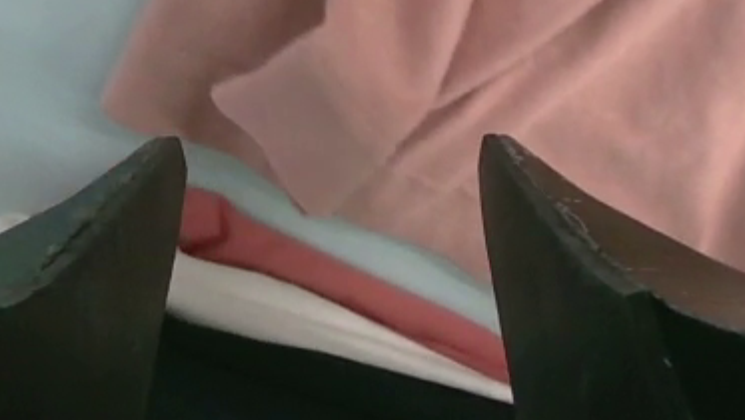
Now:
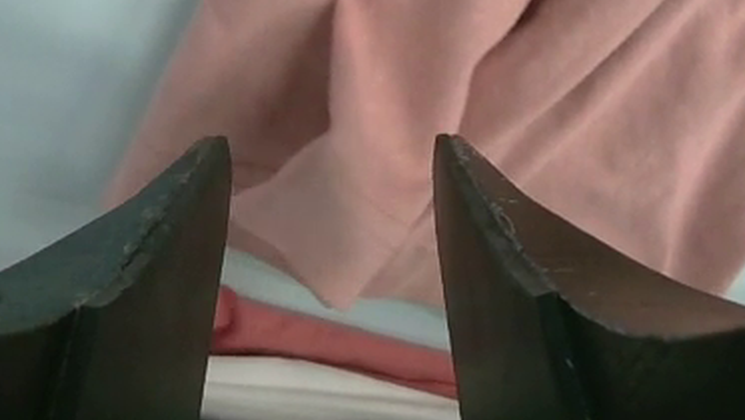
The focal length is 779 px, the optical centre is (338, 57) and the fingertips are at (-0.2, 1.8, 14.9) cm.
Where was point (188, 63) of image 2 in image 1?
out of view
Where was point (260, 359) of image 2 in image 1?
[249, 273]
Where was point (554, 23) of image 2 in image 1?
out of view
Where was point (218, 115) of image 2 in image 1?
[211, 7]
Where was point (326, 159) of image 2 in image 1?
[317, 66]
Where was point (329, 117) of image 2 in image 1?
[324, 21]
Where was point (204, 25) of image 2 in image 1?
out of view
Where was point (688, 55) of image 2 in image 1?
[724, 0]
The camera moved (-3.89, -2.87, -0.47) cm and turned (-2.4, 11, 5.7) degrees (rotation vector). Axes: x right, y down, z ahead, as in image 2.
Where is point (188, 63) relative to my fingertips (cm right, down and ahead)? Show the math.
Same point in image 1: out of view, so can't triangulate
Estimated depth ≈ 18.4 cm
Right of the camera = (x − centre x) × depth ÷ focal length = (188 − 338) × 18.4 ÷ 779 = -3.5 cm
Down from the camera = (y − centre y) × depth ÷ focal length = (63 − 57) × 18.4 ÷ 779 = 0.1 cm
Offset = (right, down, depth) − fingertips = (-3.5, 0.1, 18.4) − (-0.2, 1.8, 14.9) = (-3.3, -1.7, 3.5) cm
Between the fingers? no
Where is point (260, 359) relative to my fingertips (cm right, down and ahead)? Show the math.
Same point in image 1: (249, 273)
Lens distortion: small
With the camera's turn undone = (249, 273) rotated by (2.4, -11, -5.7) degrees = (116, 261)
Shift in x = 116 − 260 = -144 px
Pixels from centre = 116 − 338 = -222 px
Depth = (focal length × move right − pixels from centre × move ahead) ÷ shift = (779 × (-3.89) − (-222) × (-0.47)) ÷ (-144) = (-3030.31 − 104.34) ÷ (-144) = -3134.65 ÷ (-144) = 21.8 cm
Right of the camera = (x − centre x) × depth ÷ focal length = (260 − 338) × 21.8 ÷ 779 = -2.2 cm
Down from the camera = (y − centre y) × depth ÷ focal length = (359 − 57) × 21.8 ÷ 779 = 8.5 cm
Offset = (right, down, depth) − fingertips = (-2.2, 8.5, 21.8) − (-0.2, 1.8, 14.9) = (-2.0, 6.7, 6.9) cm
Between the fingers? no
